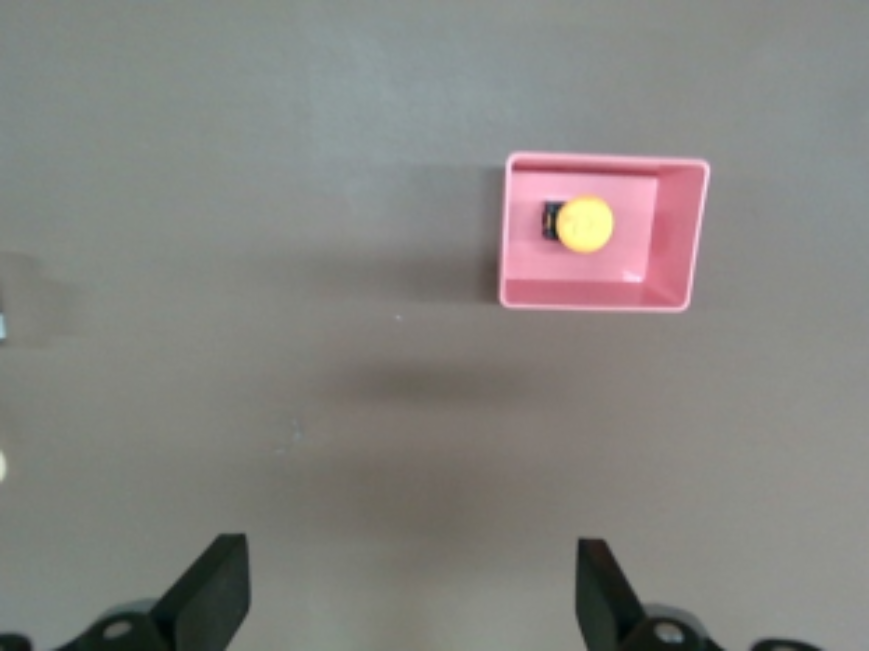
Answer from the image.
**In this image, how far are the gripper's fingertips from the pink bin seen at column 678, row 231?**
0.359 metres

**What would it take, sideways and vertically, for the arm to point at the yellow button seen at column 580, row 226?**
right: 0.100 metres and up: 0.118 metres

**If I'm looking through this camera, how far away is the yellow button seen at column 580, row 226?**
0.384 metres

